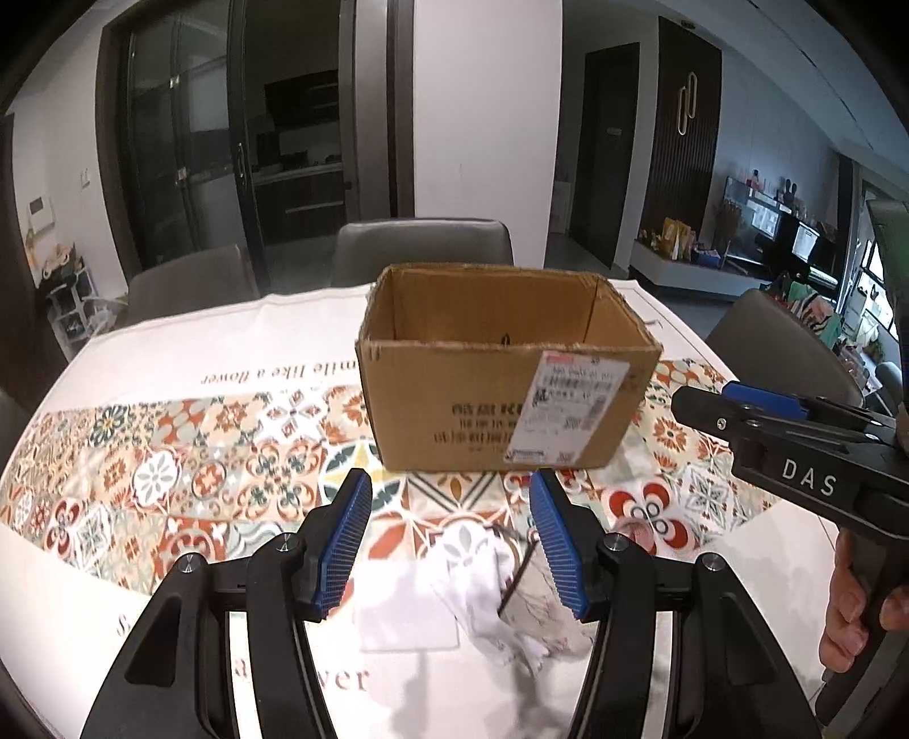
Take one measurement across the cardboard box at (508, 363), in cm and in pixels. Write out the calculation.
Actual size ≈ 20.2 cm
Edges: (508, 267), (508, 469)
Apparent size = 469 - 267 = 202 px
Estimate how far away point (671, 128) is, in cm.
158.0
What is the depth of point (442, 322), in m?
0.380
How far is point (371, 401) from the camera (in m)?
0.266
